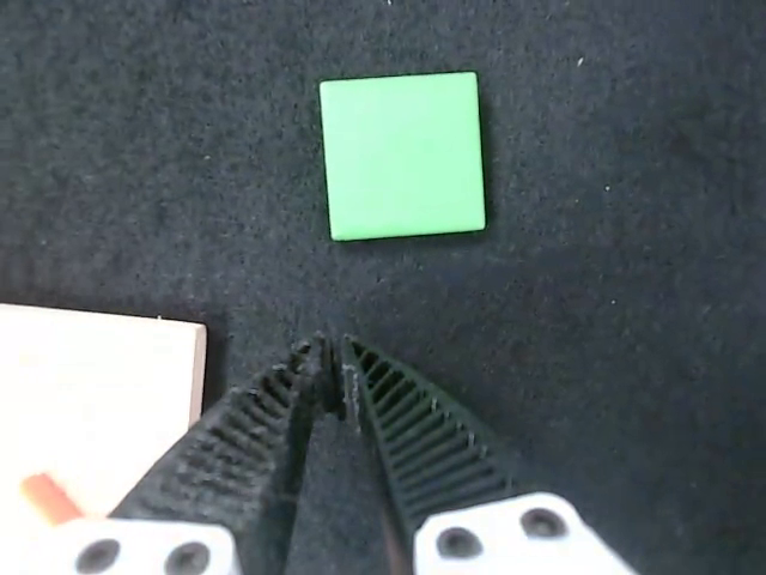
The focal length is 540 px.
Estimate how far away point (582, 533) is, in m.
0.075
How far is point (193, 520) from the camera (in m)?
0.079
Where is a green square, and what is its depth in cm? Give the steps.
Pixel: (405, 153)
Edge pixels: (397, 77), (408, 236)
Span in the image = √((408 − 397)² + (236 − 77)²) = 159 px
True span ≈ 3.6 cm
Distance from the camera = focal length × true span ÷ span in the image = 540 × 3.6 ÷ 159 = 12.2 cm
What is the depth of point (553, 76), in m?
0.134
